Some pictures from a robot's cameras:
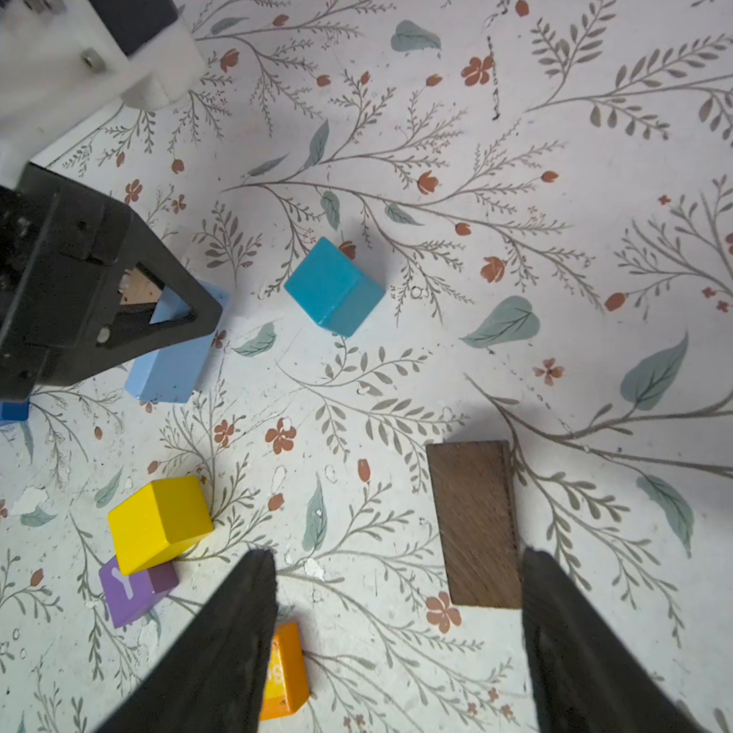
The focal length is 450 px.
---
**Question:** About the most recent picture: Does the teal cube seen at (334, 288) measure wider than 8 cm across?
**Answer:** no

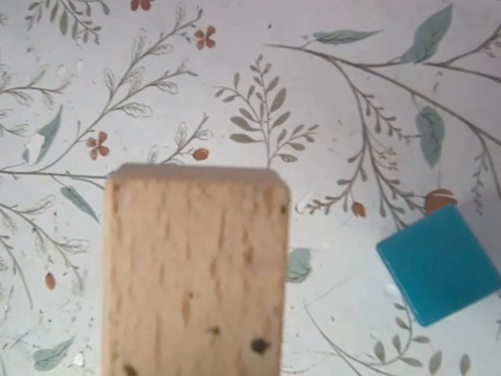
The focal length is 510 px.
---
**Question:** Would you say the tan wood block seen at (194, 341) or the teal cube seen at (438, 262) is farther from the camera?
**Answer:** The teal cube, by depth.

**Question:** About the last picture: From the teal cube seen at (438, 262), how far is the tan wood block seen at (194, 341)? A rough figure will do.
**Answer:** Around 12 cm.

